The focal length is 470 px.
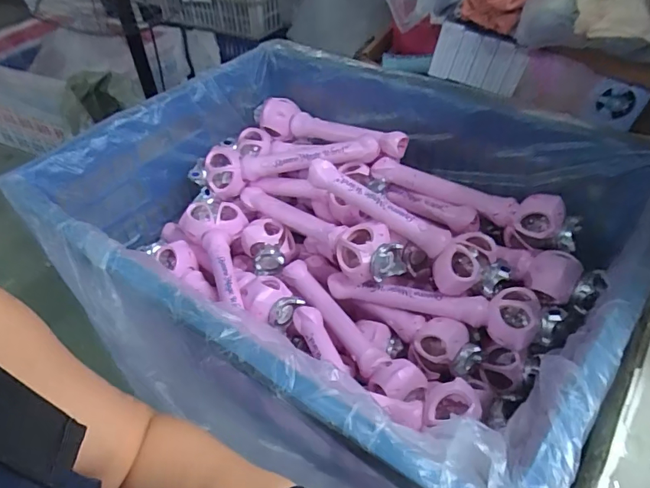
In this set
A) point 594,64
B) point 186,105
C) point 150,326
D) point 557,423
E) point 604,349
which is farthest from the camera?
point 186,105

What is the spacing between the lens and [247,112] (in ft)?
3.262

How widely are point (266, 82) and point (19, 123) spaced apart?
1452 millimetres

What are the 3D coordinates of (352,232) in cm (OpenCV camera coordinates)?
(4.4, -1.7, 78.2)

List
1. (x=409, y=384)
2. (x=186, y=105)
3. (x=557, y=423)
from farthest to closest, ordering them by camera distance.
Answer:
(x=186, y=105), (x=409, y=384), (x=557, y=423)

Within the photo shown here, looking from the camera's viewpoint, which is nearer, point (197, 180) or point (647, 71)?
point (647, 71)

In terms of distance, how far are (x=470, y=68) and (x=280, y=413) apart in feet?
2.164

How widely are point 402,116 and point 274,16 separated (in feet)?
3.574

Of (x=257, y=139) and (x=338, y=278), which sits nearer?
(x=338, y=278)

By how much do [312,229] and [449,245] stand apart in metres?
0.238

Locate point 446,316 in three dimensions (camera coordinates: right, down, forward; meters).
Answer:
(0.197, 0.119, 0.768)

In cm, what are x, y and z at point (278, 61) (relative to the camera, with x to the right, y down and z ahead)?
(-9.7, -36.5, 97.8)

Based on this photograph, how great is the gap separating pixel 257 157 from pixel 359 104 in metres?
0.216

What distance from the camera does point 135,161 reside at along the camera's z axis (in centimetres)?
84.6

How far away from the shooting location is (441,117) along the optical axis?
2.835ft

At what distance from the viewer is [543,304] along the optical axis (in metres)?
0.737

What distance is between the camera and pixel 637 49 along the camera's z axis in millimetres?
666

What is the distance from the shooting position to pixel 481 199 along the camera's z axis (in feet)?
2.698

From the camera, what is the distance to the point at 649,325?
489mm

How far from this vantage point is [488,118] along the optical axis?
0.795 metres

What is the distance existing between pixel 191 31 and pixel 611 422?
6.322ft

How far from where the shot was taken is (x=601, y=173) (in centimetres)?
73.4

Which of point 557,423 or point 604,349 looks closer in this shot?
point 557,423
